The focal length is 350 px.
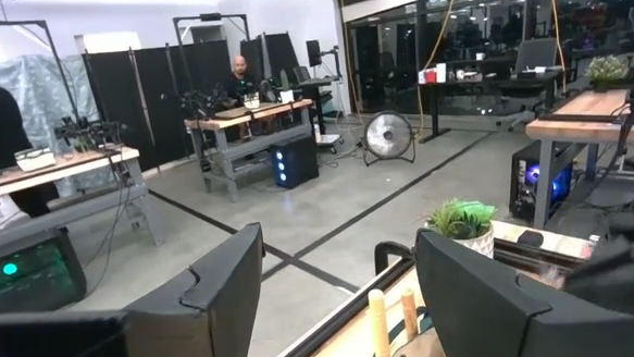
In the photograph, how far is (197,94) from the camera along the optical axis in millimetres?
3539

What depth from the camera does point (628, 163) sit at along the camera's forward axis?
2.913 metres

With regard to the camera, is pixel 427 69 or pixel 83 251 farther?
pixel 427 69

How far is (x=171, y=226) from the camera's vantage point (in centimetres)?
325.3

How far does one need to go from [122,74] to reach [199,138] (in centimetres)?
166.9

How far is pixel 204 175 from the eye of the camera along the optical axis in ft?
12.516

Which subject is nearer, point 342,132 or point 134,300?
point 134,300

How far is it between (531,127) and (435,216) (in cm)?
149.2

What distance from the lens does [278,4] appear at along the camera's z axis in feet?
17.422

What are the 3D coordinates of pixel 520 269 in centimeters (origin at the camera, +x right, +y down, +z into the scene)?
(44.3, 19.8, 76.0)

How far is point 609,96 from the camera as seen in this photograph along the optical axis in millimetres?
2292

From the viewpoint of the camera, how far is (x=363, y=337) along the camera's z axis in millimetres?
633

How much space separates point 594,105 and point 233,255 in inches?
106.26

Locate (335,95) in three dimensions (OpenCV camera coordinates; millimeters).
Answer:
(304, -1373, 5864)

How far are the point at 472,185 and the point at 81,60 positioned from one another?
179.22 inches

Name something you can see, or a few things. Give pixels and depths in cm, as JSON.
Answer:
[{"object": "potted plant", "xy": [460, 222], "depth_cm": 67.5}]

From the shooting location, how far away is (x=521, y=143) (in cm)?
431.4

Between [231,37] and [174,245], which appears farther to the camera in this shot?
[231,37]
